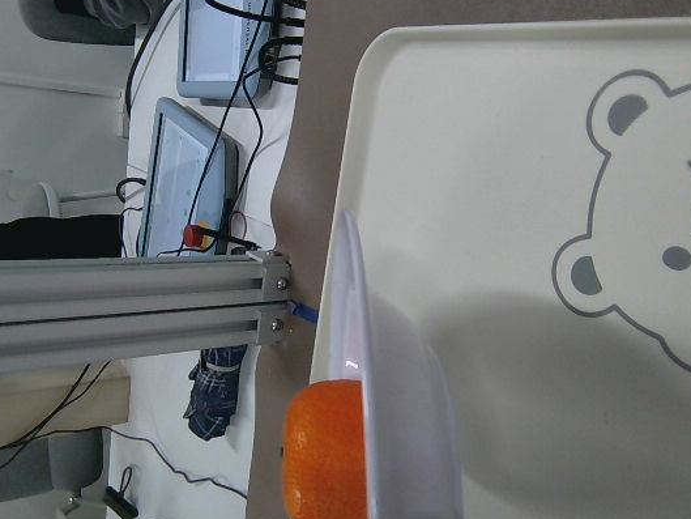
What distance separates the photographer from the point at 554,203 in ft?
0.922

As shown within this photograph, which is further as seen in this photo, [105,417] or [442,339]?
[105,417]

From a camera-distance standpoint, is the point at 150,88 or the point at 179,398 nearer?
the point at 179,398

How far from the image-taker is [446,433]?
0.196m

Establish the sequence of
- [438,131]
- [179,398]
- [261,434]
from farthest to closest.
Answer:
[179,398] → [261,434] → [438,131]

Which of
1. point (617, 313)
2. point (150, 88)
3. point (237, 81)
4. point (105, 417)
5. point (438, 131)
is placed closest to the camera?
point (617, 313)

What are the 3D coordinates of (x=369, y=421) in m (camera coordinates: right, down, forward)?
(0.006, 0.045, 0.169)

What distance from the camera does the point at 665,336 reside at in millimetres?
244

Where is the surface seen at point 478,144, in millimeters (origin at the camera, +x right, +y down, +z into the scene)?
(69, -60, 315)

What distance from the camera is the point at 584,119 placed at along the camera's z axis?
0.268 m

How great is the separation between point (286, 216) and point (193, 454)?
1.832ft

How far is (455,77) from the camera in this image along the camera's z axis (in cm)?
32.6

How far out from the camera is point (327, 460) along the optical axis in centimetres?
20.0

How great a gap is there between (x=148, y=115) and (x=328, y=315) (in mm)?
727

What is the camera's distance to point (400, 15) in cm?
36.0

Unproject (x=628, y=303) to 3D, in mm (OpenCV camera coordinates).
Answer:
(118, 18, 255)

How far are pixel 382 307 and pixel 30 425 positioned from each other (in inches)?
39.54

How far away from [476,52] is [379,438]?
222 mm

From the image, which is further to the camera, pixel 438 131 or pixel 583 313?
pixel 438 131

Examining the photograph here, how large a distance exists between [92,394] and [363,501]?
994 millimetres

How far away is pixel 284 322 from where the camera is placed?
461 mm

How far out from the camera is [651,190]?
0.809 ft

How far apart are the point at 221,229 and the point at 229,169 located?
76mm
